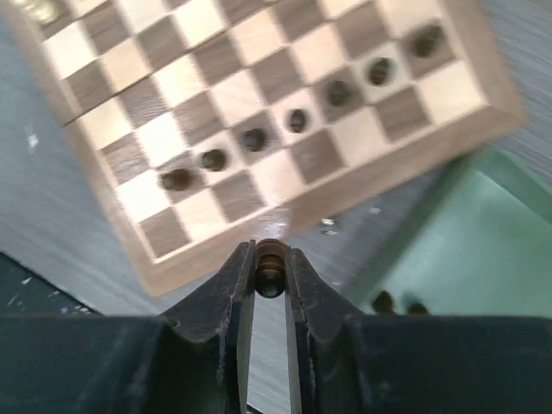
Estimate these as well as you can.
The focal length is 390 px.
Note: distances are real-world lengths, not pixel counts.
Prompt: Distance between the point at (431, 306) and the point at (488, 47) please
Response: 7.1 in

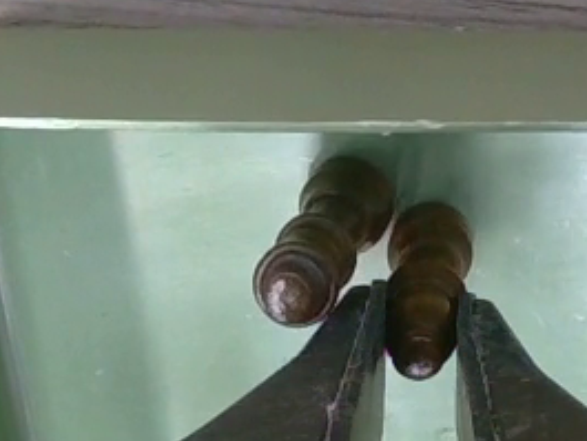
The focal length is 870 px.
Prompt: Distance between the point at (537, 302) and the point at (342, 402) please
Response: 3.5 in

